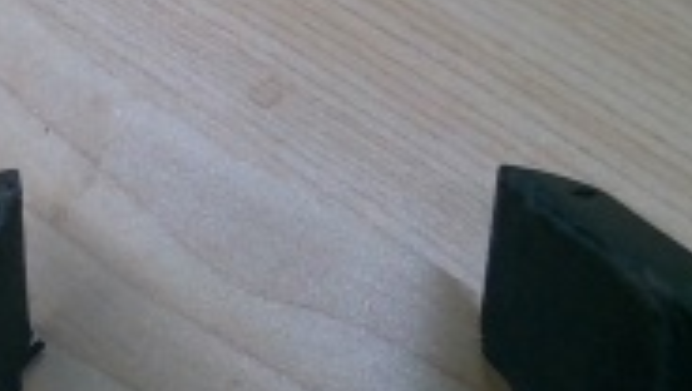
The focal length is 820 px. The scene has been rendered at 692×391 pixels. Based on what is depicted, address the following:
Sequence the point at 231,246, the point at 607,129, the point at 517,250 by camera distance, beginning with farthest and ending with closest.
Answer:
the point at 607,129 > the point at 231,246 > the point at 517,250

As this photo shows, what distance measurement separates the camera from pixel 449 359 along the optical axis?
11.0cm

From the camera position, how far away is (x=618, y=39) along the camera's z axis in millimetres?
143

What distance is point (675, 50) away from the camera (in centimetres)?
14.4

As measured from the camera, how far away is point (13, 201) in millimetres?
82

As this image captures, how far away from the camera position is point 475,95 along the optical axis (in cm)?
13.2

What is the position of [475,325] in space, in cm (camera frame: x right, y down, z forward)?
(1.6, 1.7, 11.3)

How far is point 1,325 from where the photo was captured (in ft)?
0.25

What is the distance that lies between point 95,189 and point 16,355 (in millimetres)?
29

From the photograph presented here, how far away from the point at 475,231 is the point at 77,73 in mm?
64

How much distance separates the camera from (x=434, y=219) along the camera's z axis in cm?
12.0

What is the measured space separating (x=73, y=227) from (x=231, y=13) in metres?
0.05

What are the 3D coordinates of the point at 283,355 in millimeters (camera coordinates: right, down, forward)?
(-8, 21, 106)

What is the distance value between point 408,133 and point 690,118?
44 millimetres

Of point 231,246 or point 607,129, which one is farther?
point 607,129

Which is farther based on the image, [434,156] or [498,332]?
[434,156]

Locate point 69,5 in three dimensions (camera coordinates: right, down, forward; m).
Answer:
(-0.045, -0.031, 0.128)

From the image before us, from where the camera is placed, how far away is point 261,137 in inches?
4.79

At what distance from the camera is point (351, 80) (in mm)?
130

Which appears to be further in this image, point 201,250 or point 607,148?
point 607,148

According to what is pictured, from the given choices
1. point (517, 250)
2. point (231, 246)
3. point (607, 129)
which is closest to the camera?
point (517, 250)

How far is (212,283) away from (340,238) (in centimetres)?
1.9

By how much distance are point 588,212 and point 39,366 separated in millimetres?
66
